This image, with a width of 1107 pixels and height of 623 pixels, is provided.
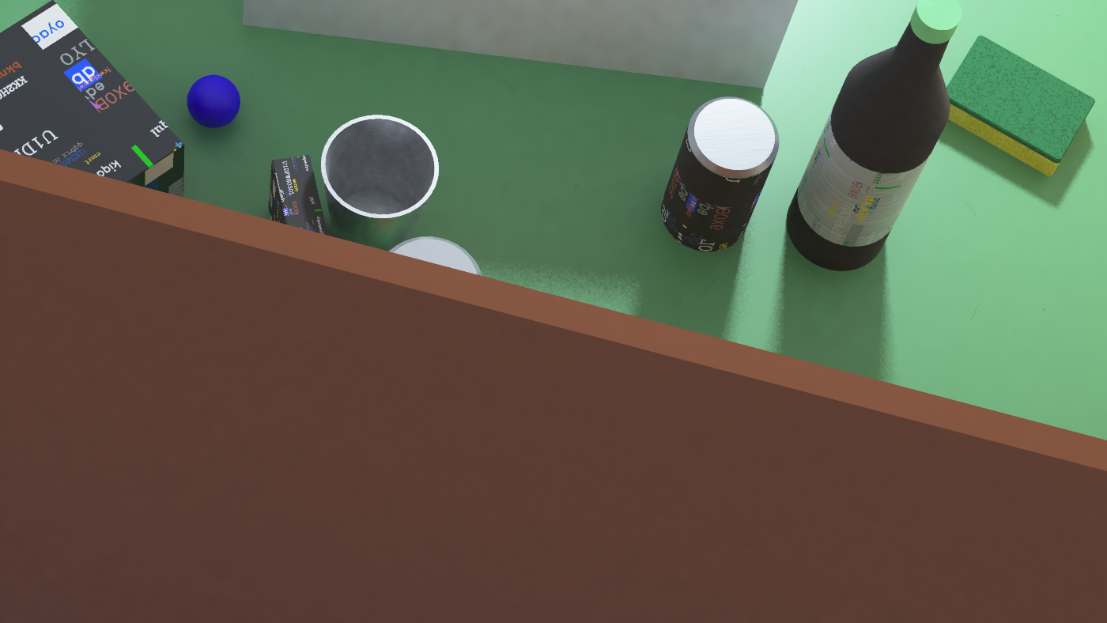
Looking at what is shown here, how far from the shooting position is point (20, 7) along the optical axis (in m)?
2.01

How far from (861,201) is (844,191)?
14 millimetres

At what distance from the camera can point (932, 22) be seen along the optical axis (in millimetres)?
1748

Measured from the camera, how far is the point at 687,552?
6.055 ft

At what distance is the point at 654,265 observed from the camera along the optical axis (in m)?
1.99

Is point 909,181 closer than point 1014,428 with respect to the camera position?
No

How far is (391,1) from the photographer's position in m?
1.99

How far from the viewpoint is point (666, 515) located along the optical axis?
179.9cm

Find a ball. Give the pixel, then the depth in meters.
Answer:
(213, 101), 1.957 meters

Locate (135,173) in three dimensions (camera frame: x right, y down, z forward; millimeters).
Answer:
(-290, -96, 1869)

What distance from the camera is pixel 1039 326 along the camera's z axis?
6.581 ft

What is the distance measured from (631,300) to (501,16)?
233mm

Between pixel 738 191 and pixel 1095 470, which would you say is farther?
pixel 738 191

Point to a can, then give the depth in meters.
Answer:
[719, 173], 1.890 meters

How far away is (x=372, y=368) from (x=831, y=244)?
0.43 m

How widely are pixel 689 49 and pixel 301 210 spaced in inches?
13.18

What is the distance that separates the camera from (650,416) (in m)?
1.67

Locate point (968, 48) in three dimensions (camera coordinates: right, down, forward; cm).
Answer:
(32.4, -20.6, 210.7)

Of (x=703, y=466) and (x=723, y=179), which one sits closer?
(x=703, y=466)
